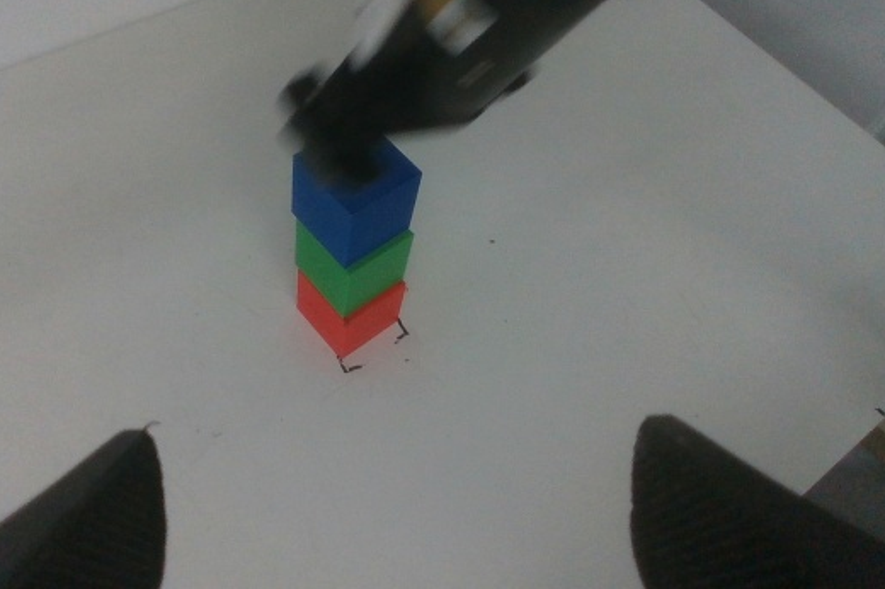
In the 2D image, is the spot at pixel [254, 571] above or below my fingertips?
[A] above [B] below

B

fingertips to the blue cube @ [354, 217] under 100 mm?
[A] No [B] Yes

A

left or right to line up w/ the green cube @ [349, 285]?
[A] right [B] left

B

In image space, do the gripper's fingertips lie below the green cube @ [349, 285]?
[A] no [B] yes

B

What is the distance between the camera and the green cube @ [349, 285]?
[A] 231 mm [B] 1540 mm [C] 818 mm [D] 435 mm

D

